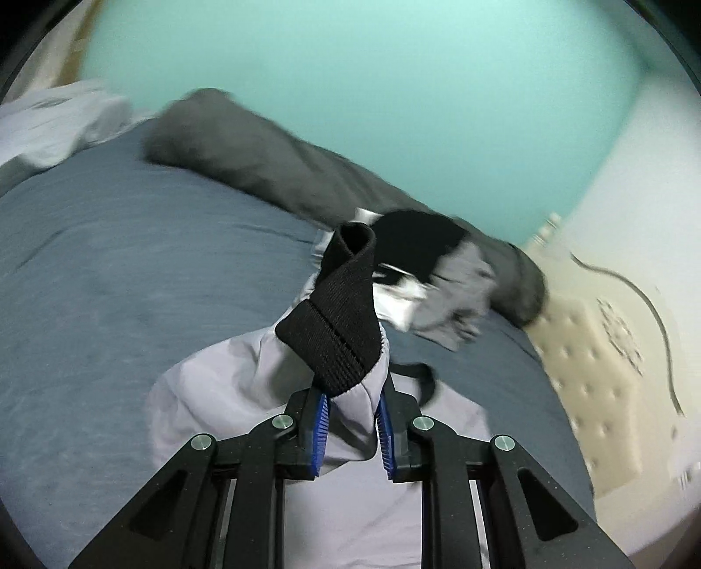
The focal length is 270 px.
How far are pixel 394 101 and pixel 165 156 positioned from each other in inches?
30.89

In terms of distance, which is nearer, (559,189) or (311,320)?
(311,320)

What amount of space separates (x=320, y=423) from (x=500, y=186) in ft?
4.220

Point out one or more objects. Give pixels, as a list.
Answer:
- tufted cream headboard (605, 350)

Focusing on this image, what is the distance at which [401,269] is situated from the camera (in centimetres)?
71.0

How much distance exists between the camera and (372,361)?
9.5cm

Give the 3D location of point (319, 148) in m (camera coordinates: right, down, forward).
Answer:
(-0.112, -0.521, 0.841)

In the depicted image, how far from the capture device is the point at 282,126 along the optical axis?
0.785 m

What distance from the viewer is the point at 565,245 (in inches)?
40.34

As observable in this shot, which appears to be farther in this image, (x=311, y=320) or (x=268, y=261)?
(x=268, y=261)

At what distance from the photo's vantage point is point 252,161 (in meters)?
0.664

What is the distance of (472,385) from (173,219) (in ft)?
2.849

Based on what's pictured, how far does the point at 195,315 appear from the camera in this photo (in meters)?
0.393

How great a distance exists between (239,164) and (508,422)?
3.502 feet

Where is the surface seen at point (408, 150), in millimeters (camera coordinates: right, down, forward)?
(217, -558, 906)

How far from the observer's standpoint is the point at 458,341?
30.70 inches

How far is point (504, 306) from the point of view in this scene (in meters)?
1.055
